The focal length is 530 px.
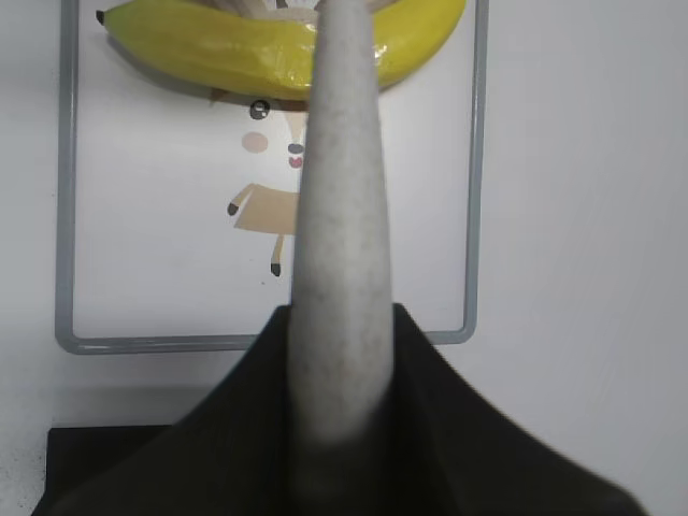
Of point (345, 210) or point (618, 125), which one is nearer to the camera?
point (345, 210)

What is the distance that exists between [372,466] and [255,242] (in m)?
0.195

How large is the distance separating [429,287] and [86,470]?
0.653 ft

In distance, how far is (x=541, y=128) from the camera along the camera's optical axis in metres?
0.315

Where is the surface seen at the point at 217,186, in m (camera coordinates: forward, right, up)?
(0.271, -0.066, 0.027)

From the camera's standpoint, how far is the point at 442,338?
0.990 ft

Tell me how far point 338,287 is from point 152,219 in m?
0.196

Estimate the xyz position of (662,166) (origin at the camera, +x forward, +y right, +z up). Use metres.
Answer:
(0.334, 0.199, 0.045)

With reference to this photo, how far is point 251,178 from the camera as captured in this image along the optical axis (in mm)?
274

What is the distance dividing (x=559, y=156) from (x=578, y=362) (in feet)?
0.417

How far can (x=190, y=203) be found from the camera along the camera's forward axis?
0.268 meters

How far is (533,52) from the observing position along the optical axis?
1.022 ft

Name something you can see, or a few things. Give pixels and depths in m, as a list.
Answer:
- handle (339,215): 0.098 m
- banana (216,48): 0.239 m

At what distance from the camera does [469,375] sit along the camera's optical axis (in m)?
0.311

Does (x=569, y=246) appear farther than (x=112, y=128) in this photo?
Yes

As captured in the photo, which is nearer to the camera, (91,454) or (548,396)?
(91,454)

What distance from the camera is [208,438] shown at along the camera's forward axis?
0.071m

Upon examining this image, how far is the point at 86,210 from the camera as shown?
25.8 cm
